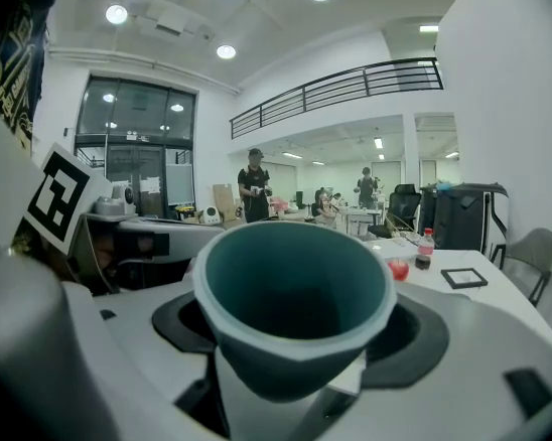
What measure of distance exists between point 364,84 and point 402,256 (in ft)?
11.681

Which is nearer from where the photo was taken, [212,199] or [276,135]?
[276,135]

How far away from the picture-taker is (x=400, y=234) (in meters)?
1.338

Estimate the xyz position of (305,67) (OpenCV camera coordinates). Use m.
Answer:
(0.670, -3.917, 2.766)

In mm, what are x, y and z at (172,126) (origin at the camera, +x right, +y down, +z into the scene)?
(-3297, -2808, 3798)

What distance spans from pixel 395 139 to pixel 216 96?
6.058 metres

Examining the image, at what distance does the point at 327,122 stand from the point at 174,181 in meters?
4.571

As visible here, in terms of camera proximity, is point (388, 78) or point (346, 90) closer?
point (388, 78)

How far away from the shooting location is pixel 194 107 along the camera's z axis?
4.048 meters

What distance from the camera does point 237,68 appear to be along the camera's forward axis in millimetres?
3449

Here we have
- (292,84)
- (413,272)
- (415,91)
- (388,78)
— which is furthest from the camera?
(292,84)

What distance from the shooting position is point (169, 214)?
4.188 meters

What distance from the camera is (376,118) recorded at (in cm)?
208.7

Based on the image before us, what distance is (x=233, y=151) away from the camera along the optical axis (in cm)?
489.5

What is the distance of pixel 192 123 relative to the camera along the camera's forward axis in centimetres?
419.3

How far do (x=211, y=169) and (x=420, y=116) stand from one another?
563.3 centimetres

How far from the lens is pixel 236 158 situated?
17.493ft

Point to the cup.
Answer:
[288,293]
